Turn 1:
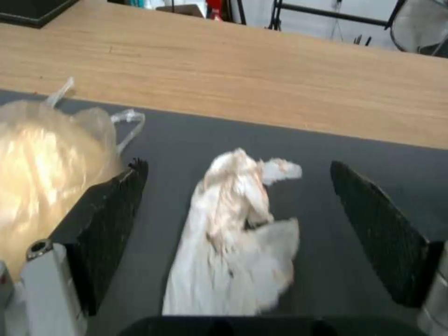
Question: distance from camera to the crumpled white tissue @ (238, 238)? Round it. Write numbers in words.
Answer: Fourteen centimetres.

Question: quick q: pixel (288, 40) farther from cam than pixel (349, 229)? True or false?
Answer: True.

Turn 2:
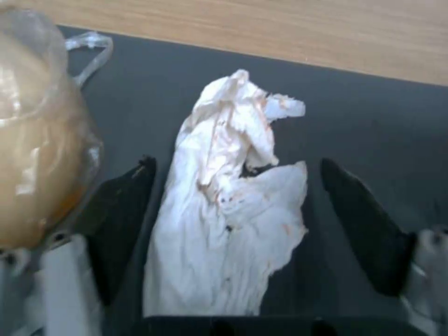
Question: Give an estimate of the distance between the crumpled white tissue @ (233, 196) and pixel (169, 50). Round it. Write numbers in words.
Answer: Eleven centimetres.

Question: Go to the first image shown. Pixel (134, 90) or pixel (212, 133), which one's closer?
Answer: Pixel (212, 133).

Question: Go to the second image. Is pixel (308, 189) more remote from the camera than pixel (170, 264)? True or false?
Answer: True.

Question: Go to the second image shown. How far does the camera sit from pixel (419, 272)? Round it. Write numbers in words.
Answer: Seven centimetres.

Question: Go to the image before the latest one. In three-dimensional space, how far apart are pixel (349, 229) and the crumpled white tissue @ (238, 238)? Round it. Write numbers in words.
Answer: Ten centimetres.

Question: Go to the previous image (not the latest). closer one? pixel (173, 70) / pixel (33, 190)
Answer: Pixel (33, 190).

